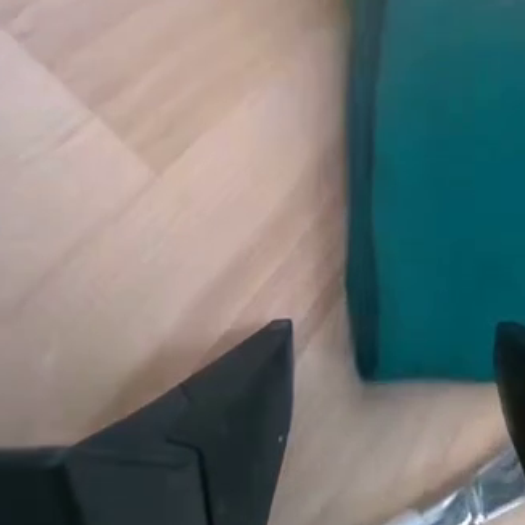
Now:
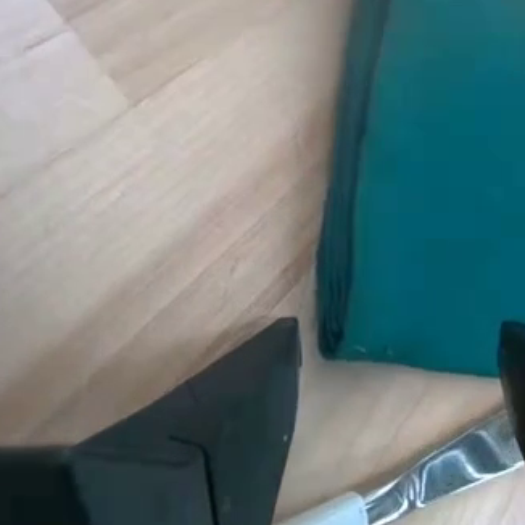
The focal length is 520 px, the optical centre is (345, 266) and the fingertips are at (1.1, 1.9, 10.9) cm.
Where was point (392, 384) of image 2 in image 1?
[437, 400]
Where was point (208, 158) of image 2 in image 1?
[229, 212]
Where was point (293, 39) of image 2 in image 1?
[292, 95]
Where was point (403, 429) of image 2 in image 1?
[454, 444]
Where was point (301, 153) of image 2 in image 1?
[314, 197]
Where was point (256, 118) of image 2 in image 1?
[269, 169]
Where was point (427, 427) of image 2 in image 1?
[477, 441]
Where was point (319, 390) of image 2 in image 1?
[368, 412]
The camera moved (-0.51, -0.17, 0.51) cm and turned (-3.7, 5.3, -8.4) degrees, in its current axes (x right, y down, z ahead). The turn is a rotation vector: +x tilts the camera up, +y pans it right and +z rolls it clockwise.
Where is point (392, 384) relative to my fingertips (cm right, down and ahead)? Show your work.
Match in image 1: (437, 400)
Lens distortion: small
With the camera's turn undone = (437, 400) rotated by (3.7, -5.3, 8.4) degrees = (370, 372)
Shift in x = 370 - 392 = -22 px
Pixels from centre = 370 - 345 = 25 px
Depth = (focal length * move right - pixels from centre * move ahead) / shift = (520 * (-0.51) - 25 * 0.51) / (-22) = (-265.2 - 12.75) / (-22) = -277.95 / (-22) = 12.6 cm
Right of the camera = (x - centre x) * depth / focal length = (392 - 345) * 12.6 / 520 = 1.1 cm
Down from the camera = (y - centre y) * depth / focal length = (384 - 266) * 12.6 / 520 = 2.9 cm
From the fingertips = (right, down, depth) - fingertips = (1.1, 2.9, 12.6) - (1.1, 1.9, 10.9) = (0.0, 1.0, 1.7) cm
Between the fingers? maybe
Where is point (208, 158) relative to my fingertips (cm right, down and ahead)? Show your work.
Match in image 1: (229, 212)
Lens distortion: small
With the camera's turn undone = (229, 212) rotated by (3.7, -5.3, 8.4) degrees = (188, 155)
Shift in x = 188 - 208 = -20 px
Pixels from centre = 188 - 345 = -157 px
Depth = (focal length * move right - pixels from centre * move ahead) / shift = (520 * (-0.51) - (-157) * 0.51) / (-20) = (-265.2 - (-80.07)) / (-20) = -185.13 / (-20) = 9.3 cm
Right of the camera = (x - centre x) * depth / focal length = (208 - 345) * 9.3 / 520 = -2.5 cm
Down from the camera = (y - centre y) * depth / focal length = (158 - 266) * 9.3 / 520 = -1.9 cm
From the fingertips = (right, down, depth) - fingertips = (-2.5, -1.9, 9.3) - (1.1, 1.9, 10.9) = (-3.6, -3.8, -1.6) cm
Between the fingers? no
